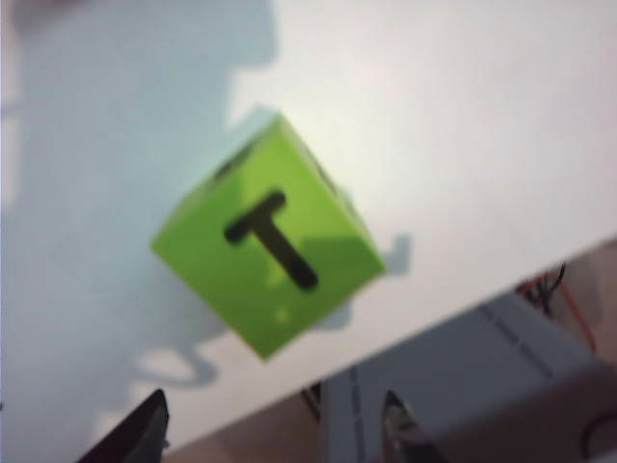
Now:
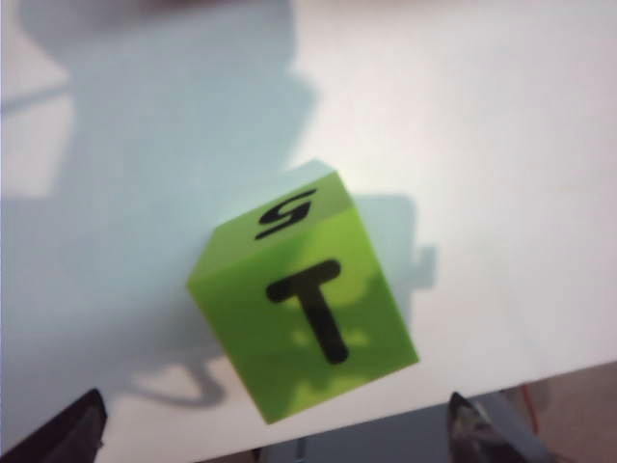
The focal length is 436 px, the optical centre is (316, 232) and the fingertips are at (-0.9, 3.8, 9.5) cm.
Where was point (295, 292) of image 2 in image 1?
[250, 228]
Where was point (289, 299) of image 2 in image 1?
[247, 237]
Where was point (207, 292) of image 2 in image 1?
[171, 249]
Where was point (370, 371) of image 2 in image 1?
[342, 288]
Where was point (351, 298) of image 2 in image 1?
[305, 223]
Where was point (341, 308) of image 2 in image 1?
[298, 234]
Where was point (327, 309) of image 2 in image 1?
[285, 239]
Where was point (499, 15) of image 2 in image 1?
out of view
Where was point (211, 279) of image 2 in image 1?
[171, 236]
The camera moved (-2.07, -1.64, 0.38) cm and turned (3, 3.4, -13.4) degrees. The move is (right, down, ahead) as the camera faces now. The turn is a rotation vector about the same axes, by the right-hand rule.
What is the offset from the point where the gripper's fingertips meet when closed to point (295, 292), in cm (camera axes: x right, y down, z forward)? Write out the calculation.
Same point in image 1: (250, 228)
Lens distortion: small
With the camera's turn undone = (250, 228) rotated by (-3, -3.4, 13.4) degrees = (224, 232)
Parallax in x = 224 - 295 = -71 px
Pixels from centre = 224 - 316 = -92 px
Depth = (focal length * move right - pixels from centre * move ahead) / parallax = (436 * (-2.07) - (-92) * 0.38) / (-71) = (-902.52 - (-34.96)) / (-71) = -867.56 / (-71) = 12.2 cm
Right of the camera = (x - centre x) * depth / focal length = (295 - 316) * 12.2 / 436 = -0.6 cm
Down from the camera = (y - centre y) * depth / focal length = (292 - 232) * 12.2 / 436 = 1.7 cm
Offset = (right, down, depth) - fingertips = (-0.6, 1.7, 12.2) - (-0.9, 3.8, 9.5) = (0.3, -2.1, 2.7) cm
Would the fingertips close on that exact spot? no
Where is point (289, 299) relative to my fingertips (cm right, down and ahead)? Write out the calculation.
Same point in image 1: (247, 237)
Lens distortion: small
With the camera's turn undone = (247, 237) rotated by (-3, -3.4, 13.4) degrees = (218, 240)
Parallax in x = 218 - 289 = -71 px
Pixels from centre = 218 - 316 = -98 px
Depth = (focal length * move right - pixels from centre * move ahead) / parallax = (436 * (-2.07) - (-98) * 0.38) / (-71) = (-902.52 - (-37.24)) / (-71) = -865.28 / (-71) = 12.2 cm
Right of the camera = (x - centre x) * depth / focal length = (289 - 316) * 12.2 / 436 = -0.8 cm
Down from the camera = (y - centre y) * depth / focal length = (299 - 232) * 12.2 / 436 = 1.9 cm
Offset = (right, down, depth) - fingertips = (-0.8, 1.9, 12.2) - (-0.9, 3.8, 9.5) = (0.1, -1.9, 2.7) cm
Would the fingertips close on that exact spot? no
